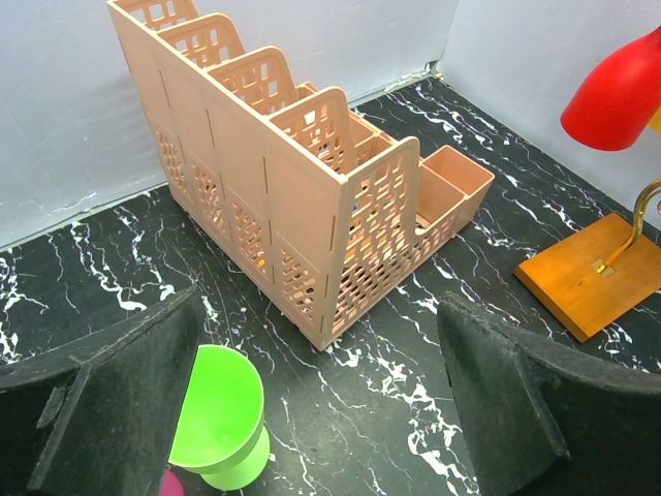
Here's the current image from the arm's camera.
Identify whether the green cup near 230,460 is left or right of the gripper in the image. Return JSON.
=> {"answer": "left"}
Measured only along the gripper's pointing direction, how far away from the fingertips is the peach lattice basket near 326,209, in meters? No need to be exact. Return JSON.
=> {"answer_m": 0.12}
